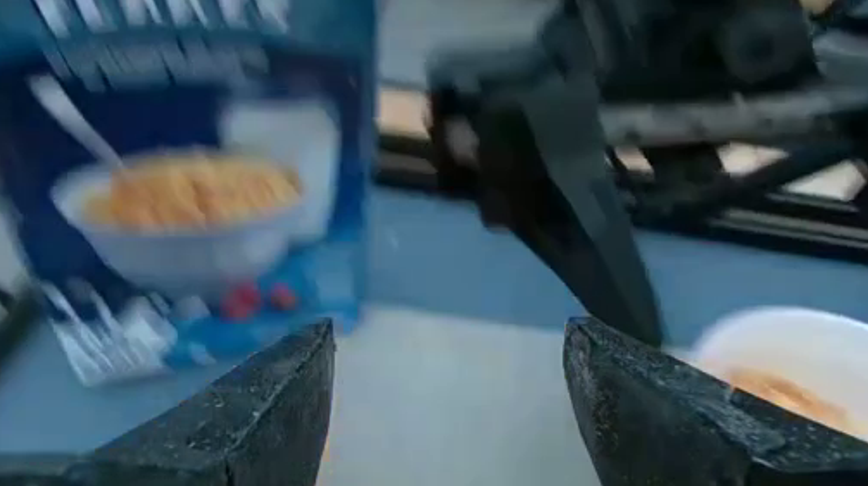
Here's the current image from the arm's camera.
- TCP lateral offset to the white bowl at (853,362): Right by 10 inches.
- horizontal and vertical end effector correction for the blue cereal box at (147,64): Left by 5 inches, then up by 2 inches.
- axial distance tip to the blue cereal box at (147,64): 7 inches.
- up-down alignment to the white bowl at (853,362), tool frame: Down by 5 inches.
